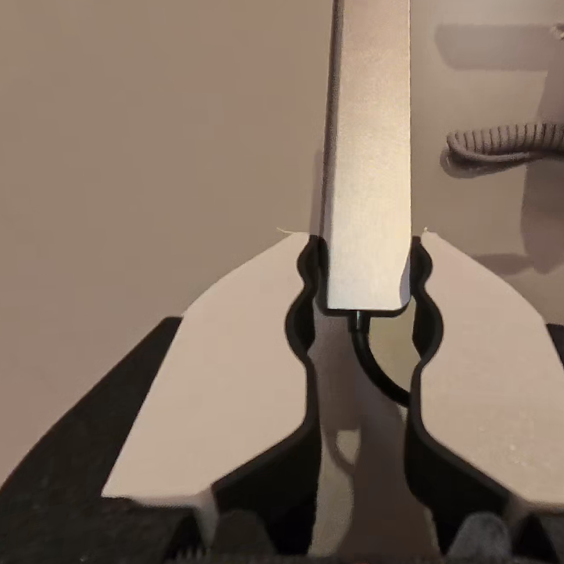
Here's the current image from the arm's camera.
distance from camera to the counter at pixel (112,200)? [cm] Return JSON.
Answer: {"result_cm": 24.4}
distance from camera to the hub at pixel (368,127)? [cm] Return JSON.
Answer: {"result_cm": 14.9}
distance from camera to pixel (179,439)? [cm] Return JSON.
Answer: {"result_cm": 7.4}
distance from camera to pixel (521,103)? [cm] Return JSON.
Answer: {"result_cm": 25.1}
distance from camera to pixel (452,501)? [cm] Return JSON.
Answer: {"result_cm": 6.8}
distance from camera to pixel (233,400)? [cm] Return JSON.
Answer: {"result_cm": 7.9}
